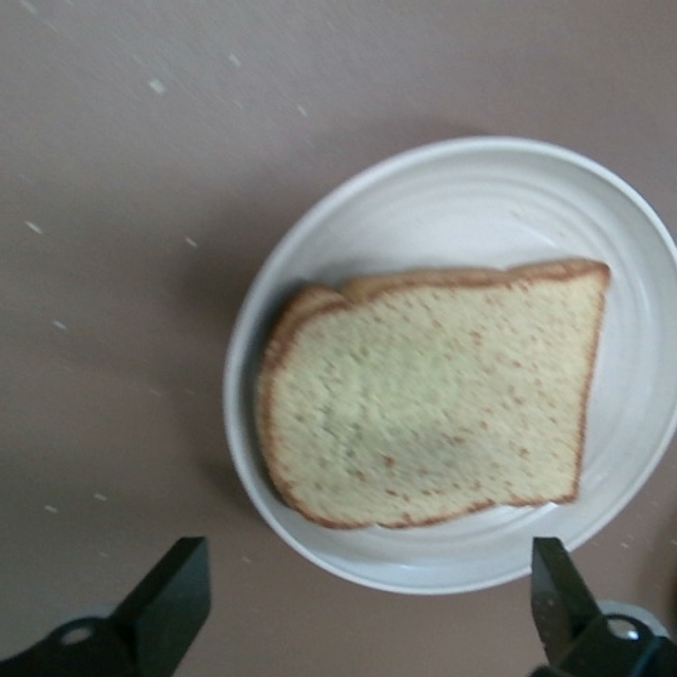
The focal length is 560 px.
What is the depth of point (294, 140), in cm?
20.1
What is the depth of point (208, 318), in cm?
21.5
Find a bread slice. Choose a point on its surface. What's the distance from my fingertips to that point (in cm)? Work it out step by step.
Where the fingertips would meet: pixel (372, 549), depth ≈ 16.4 cm
Bread slice: pixel (422, 394), depth ≈ 22.3 cm
Forward = object depth - fingertip depth = 22.3 - 16.4 = 5.9 cm
Right of the fingertips ≈ 1.7 cm
Down from the fingertips ≈ -4.1 cm
Total distance = sqrt(forward^2 + right^2 + down^2) = sqrt(5.9^2 + 1.7^2 + (-4.1)^2) = 7.4 cm
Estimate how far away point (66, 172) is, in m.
0.186
